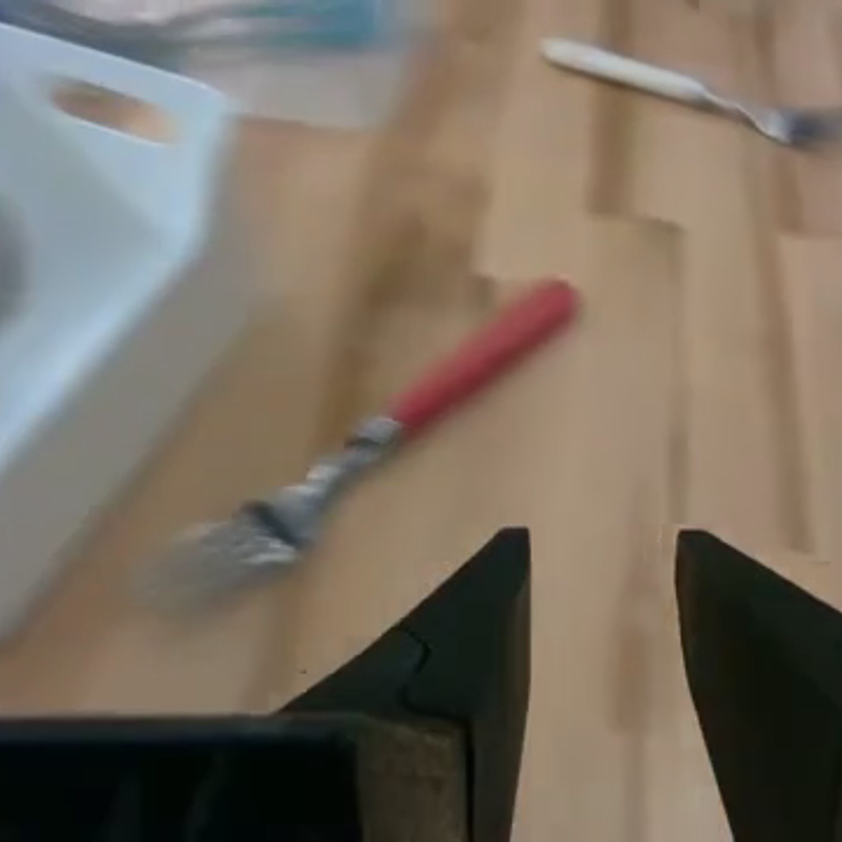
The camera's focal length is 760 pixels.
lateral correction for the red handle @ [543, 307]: Left 0.8 centimetres.
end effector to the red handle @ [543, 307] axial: 20.2 centimetres.
